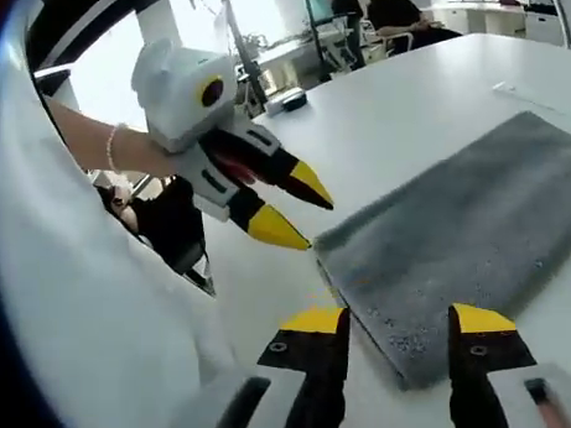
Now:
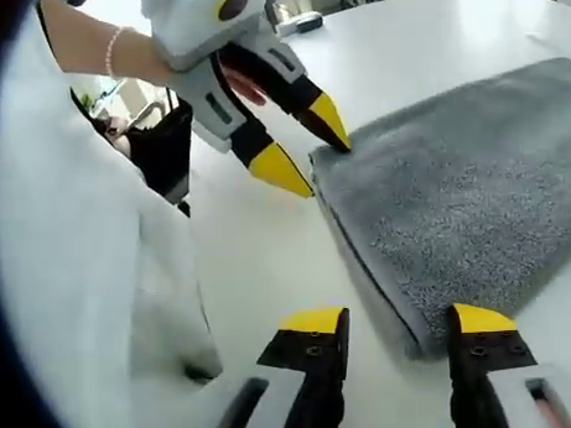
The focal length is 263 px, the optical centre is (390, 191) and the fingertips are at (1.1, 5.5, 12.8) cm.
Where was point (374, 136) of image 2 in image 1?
[363, 225]
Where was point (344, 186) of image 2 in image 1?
[342, 267]
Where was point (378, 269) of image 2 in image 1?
[374, 329]
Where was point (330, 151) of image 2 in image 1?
[327, 241]
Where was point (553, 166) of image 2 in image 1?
[516, 227]
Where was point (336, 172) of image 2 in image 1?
[334, 257]
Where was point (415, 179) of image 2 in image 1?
[397, 257]
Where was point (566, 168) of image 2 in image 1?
[527, 228]
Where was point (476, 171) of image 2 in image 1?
[444, 245]
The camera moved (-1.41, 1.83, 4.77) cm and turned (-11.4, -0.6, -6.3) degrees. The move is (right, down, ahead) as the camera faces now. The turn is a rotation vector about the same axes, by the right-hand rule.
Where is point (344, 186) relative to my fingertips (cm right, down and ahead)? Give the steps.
Same point in image 1: (342, 267)
Lens distortion: too large to triangulate
Depth by eye ≈ 17.8 cm
Right of the camera = (x − centre x) × depth / focal length = (344 − 390) × 17.8 / 263 = -3.1 cm
Down from the camera = (y − centre y) × depth / focal length = (186 − 191) × 17.8 / 263 = -0.3 cm
Offset = (right, down, depth) − fingertips = (-3.1, -0.3, 17.8) − (1.1, 5.5, 12.8) = (-4.2, -5.8, 5.0) cm
Between the fingers? no
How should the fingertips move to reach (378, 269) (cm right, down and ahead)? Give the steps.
Same point in image 1: (374, 329)
Lens distortion: too large to triangulate
Depth by eye ≈ 13.8 cm
Right of the camera = (x − centre x) × depth / focal length = (378 − 390) × 13.8 / 263 = -0.6 cm
Down from the camera = (y − centre y) × depth / focal length = (269 − 191) × 13.8 / 263 = 4.1 cm
Offset = (right, down, depth) − fingertips = (-0.6, 4.1, 13.8) − (1.1, 5.5, 12.8) = (-1.7, -1.4, 1.0) cm
Between the fingers? maybe
